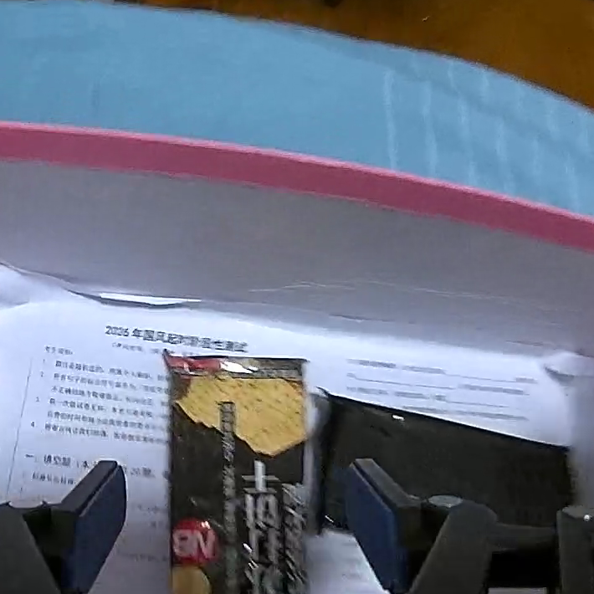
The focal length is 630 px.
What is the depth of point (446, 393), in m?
0.273
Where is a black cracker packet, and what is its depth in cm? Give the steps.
Position in the image: (238, 410)
Edges: (169, 499), (305, 495)
Apparent span = √((305 − 169)² + (499 − 495)²) = 136 px
Actual span ≈ 5.1 cm
Depth = focal length × actual span ÷ apparent span = 630 × 5.1 ÷ 136 = 23.6 cm
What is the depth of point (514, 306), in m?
0.240
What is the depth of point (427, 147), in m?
0.341
